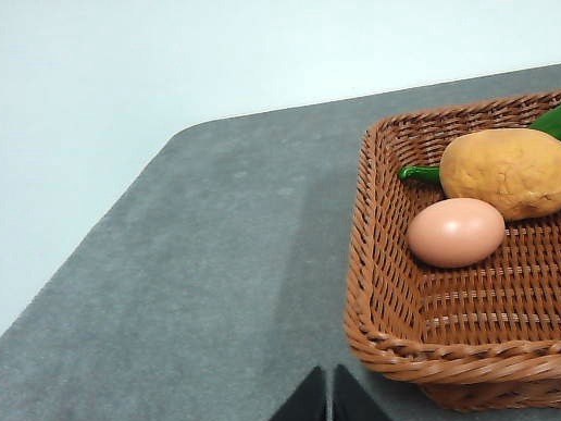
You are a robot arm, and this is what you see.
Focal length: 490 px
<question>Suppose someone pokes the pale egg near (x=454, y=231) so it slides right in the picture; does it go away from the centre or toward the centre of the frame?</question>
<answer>away from the centre</answer>
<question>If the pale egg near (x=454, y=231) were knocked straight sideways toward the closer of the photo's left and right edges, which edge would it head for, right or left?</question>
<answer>right</answer>
